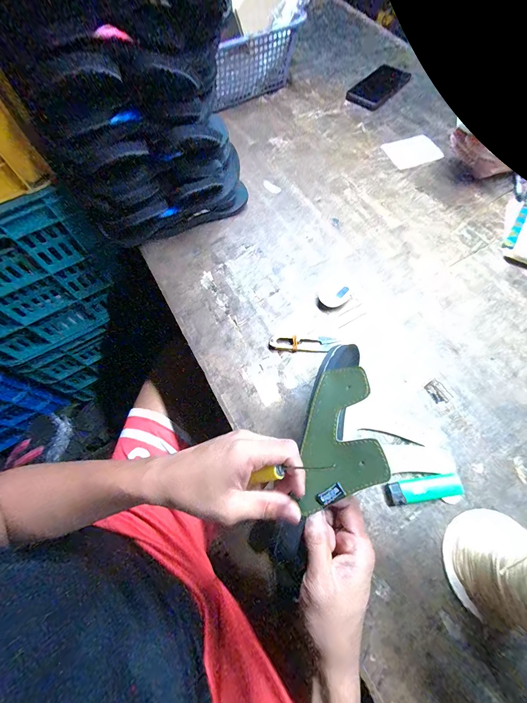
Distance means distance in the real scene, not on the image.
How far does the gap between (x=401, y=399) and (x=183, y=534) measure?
1.263 feet

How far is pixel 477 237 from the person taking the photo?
19.24 inches

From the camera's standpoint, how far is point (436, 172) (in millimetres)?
550

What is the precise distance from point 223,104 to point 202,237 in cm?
35.6

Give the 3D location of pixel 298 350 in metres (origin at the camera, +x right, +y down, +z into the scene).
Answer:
(0.049, -0.001, 0.411)

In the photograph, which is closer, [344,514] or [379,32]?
[344,514]

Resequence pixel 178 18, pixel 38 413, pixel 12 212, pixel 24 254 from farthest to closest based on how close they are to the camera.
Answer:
1. pixel 38 413
2. pixel 24 254
3. pixel 12 212
4. pixel 178 18

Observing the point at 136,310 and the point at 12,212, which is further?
the point at 136,310

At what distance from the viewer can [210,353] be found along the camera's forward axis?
413 millimetres

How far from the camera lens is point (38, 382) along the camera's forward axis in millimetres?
717

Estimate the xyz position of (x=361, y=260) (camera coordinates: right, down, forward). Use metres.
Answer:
(0.159, -0.148, 0.474)

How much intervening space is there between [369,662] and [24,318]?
730 mm

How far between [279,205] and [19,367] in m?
0.65

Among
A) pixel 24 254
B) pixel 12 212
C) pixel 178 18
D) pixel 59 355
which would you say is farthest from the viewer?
pixel 59 355

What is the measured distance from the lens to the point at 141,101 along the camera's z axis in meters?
0.35

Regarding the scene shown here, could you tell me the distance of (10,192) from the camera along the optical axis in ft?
1.34

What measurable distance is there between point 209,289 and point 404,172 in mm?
438

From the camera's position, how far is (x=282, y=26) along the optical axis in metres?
0.55

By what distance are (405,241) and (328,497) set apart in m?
0.43

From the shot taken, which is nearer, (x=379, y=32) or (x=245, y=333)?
(x=245, y=333)

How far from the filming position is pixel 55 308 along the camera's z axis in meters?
0.59

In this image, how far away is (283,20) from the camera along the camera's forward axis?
1.832 ft

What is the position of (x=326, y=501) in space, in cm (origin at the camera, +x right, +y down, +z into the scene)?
(5.5, 13.2, 25.7)
